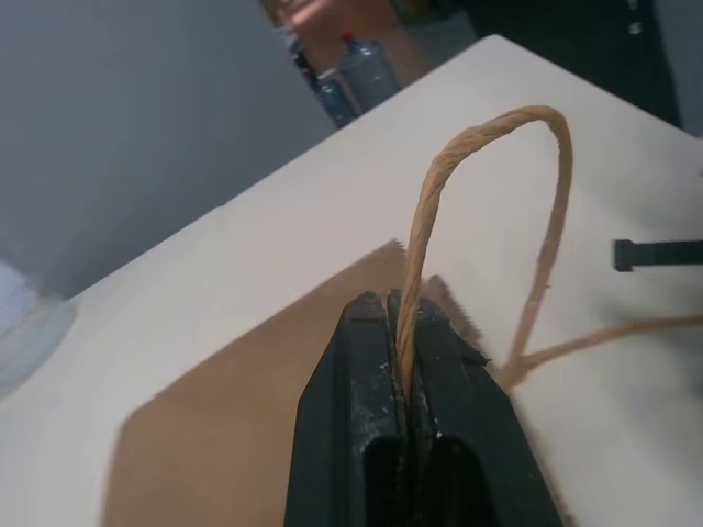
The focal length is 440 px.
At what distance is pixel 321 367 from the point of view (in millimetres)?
71

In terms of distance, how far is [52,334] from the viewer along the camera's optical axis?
1.865ft

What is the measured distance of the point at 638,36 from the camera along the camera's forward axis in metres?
0.670

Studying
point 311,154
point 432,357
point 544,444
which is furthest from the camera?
point 311,154

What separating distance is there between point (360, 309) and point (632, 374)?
153 mm

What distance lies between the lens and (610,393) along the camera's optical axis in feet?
0.577

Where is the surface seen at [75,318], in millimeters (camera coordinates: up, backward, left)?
(-76, -612, 390)

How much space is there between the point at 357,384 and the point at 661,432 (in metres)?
0.155

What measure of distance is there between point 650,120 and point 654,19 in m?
0.543

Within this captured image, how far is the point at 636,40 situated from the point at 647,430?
0.744 metres

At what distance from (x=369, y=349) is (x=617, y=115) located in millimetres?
314

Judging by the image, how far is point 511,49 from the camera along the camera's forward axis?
46.0 cm

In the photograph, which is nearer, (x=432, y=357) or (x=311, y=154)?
(x=432, y=357)

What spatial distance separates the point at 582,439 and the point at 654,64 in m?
0.762

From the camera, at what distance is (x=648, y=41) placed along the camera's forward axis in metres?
0.672

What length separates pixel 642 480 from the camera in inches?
5.97

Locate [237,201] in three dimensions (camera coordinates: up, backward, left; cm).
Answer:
(9.1, -61.5, 15.9)

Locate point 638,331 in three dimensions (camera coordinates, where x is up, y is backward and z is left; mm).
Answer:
(-28, -184, -124)

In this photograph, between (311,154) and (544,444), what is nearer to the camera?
(544,444)

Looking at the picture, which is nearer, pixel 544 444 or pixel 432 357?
pixel 432 357

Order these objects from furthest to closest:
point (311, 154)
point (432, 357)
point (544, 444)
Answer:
point (311, 154) → point (544, 444) → point (432, 357)

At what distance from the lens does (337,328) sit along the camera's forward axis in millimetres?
78

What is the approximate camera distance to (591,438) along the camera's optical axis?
0.169 m
